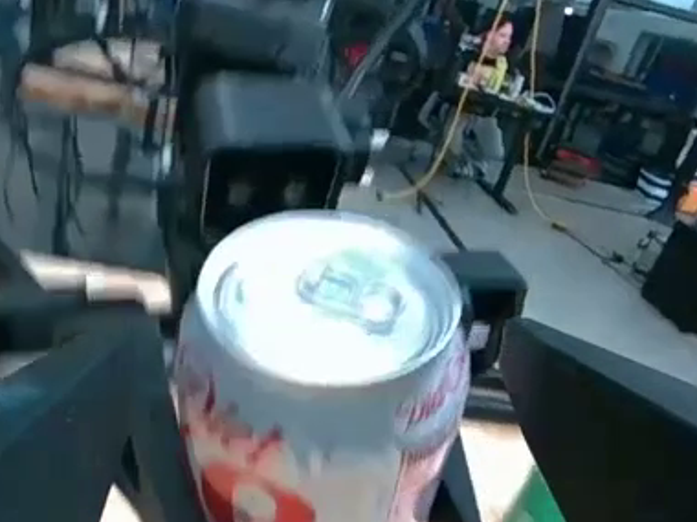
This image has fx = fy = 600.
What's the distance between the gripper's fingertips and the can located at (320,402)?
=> 1.0cm
